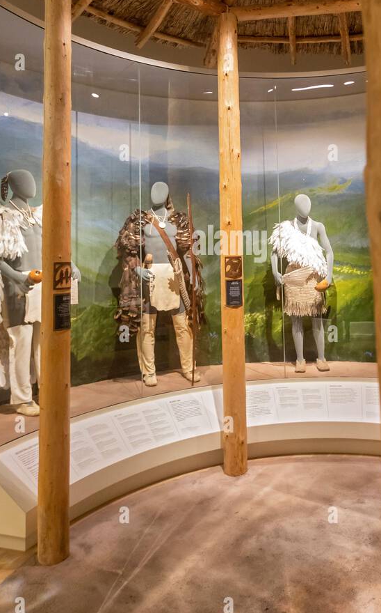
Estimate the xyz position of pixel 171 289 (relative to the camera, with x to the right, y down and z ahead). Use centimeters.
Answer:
(-20, -19, 523)

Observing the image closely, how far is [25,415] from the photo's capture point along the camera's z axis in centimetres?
403

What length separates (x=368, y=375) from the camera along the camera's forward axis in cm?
541

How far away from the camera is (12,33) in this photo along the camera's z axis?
3885mm

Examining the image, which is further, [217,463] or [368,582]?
[217,463]

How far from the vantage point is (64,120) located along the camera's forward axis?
3.24 metres

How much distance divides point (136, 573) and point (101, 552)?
35 centimetres

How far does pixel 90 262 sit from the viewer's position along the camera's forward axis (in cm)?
501

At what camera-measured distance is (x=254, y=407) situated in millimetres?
5037

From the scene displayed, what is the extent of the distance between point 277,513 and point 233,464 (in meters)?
0.81

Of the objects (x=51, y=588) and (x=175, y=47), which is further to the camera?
(x=175, y=47)

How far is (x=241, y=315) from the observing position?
4.54 metres

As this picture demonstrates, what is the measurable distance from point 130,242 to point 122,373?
135 cm

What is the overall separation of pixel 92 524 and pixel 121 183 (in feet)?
10.5

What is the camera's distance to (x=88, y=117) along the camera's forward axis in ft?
16.0

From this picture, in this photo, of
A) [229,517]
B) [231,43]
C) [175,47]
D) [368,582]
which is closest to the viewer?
[368,582]

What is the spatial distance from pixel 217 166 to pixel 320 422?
10.2ft

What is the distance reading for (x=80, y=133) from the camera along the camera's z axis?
4878mm

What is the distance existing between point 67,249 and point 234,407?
7.30 ft

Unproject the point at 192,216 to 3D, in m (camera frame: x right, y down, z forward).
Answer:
(0.03, -1.04, 5.54)

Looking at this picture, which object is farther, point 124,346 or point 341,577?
point 124,346

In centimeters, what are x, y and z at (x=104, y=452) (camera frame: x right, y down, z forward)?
(-68, 116, 401)

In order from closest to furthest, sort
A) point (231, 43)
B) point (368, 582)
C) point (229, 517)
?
point (368, 582) < point (229, 517) < point (231, 43)
